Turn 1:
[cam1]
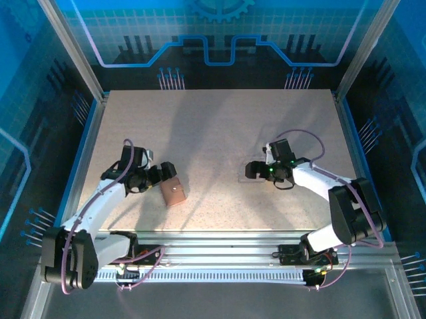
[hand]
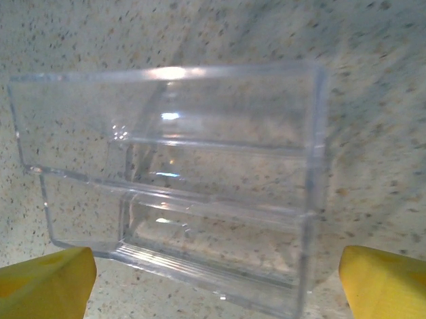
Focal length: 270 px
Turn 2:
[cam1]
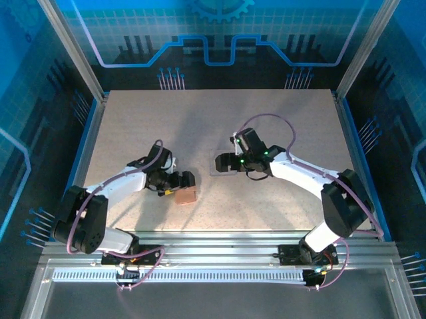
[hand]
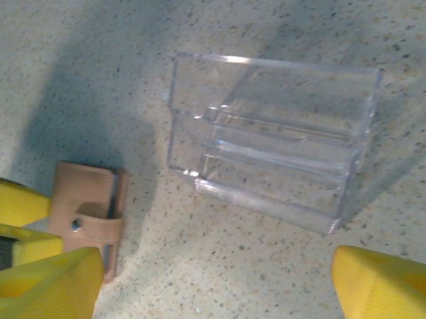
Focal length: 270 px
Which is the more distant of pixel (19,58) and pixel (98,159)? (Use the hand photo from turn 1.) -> Pixel (19,58).
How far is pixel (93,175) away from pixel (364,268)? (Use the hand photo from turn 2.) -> 21.6 centimetres.
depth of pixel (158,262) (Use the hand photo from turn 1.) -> 14.6 centimetres.
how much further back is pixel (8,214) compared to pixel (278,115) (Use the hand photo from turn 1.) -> 8.2 centimetres.
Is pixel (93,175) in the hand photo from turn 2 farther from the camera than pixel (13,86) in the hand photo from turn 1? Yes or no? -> Yes.
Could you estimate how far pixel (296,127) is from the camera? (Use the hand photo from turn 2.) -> 18.0 centimetres.
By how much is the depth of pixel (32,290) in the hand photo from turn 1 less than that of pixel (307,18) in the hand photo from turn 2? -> 11.8 centimetres.
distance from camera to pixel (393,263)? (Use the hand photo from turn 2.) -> 7.4 centimetres.
